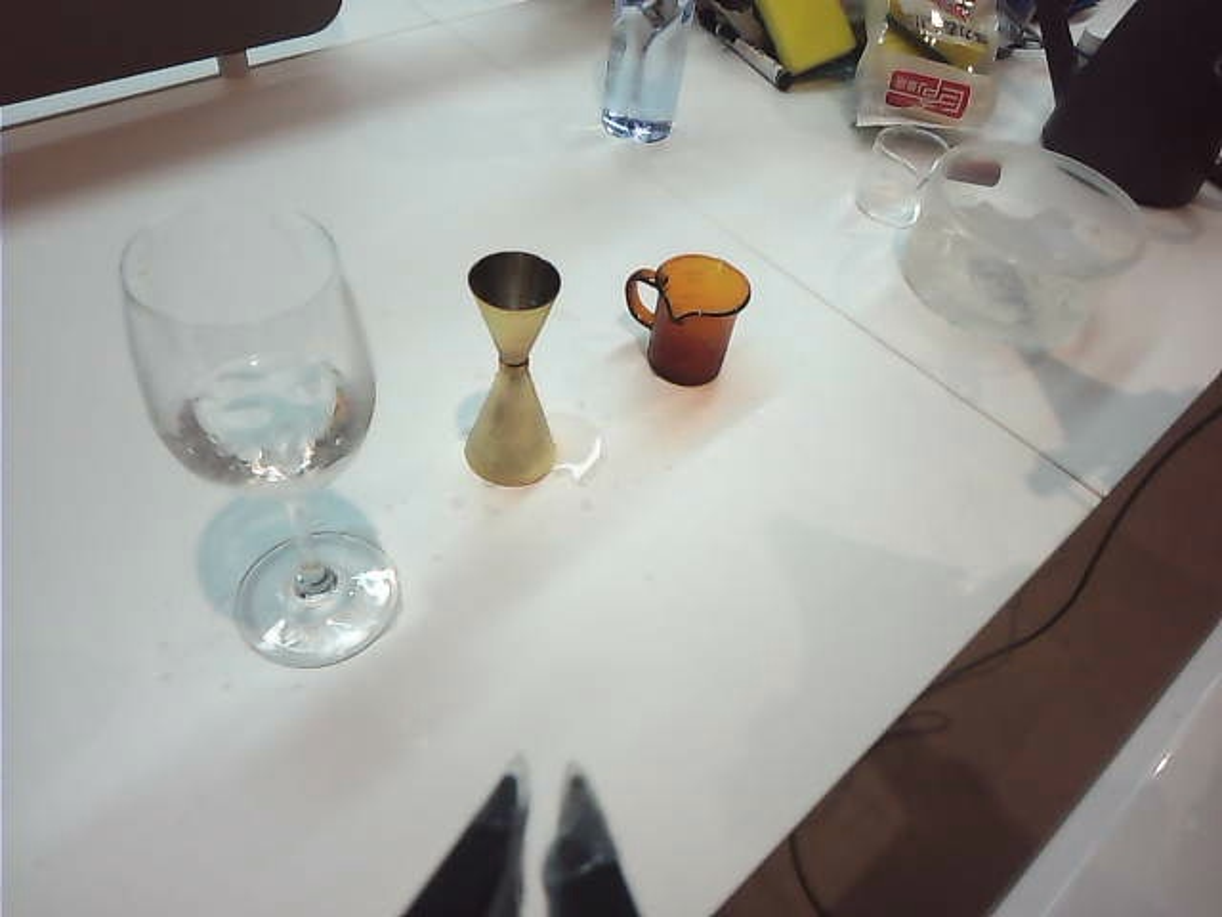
### Which is safer from a crop that removes the bottom part of the photo, the yellow sponge or the amber cup?
a) the yellow sponge
b) the amber cup
a

### If an editor dragged the two together until they overlapped, respecting occlusion by depth, which of the amber cup or the yellow sponge would stay fully visible?
a) the yellow sponge
b) the amber cup
b

### Ranked by vertical place in the image, with rank 1 nearest the top edge, which of the amber cup or the yellow sponge has the higher-numbered rank?
a) the amber cup
b) the yellow sponge
a

### To centre the yellow sponge by extending the frame, which side should I extend, right or left?
a) left
b) right
b

### If a curtain were drawn across the photo starting from the left edge, would the yellow sponge be hidden before the centre is?
a) yes
b) no
b

